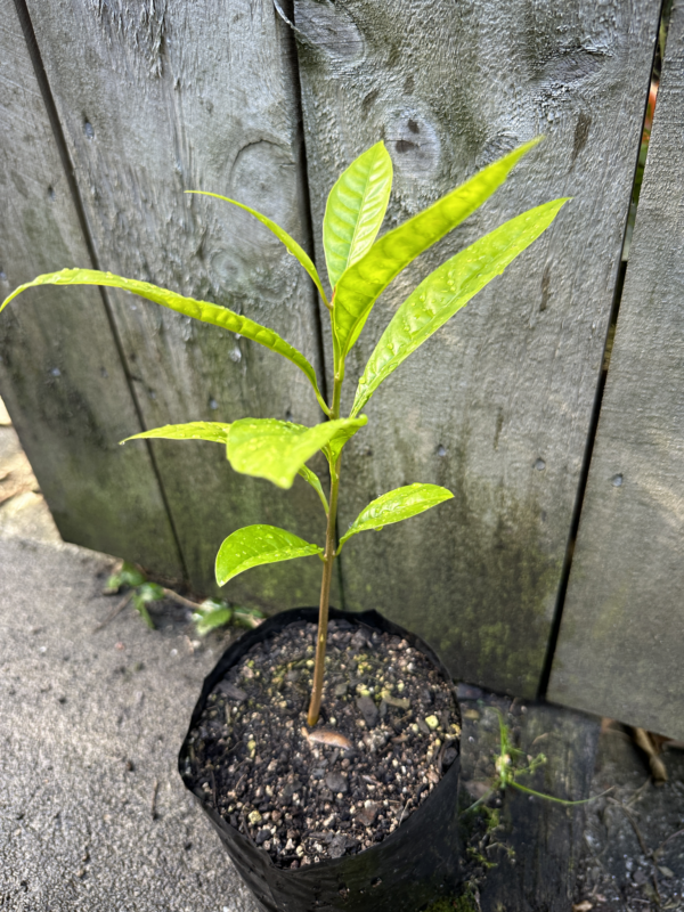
Query: Tell me the distance from the viewpoint to the brown stem located at <327, 573>.
A) 56.8 cm
B) 80.4 cm
C) 40.2 cm
D) 28.4 cm
Result: C) 40.2 cm
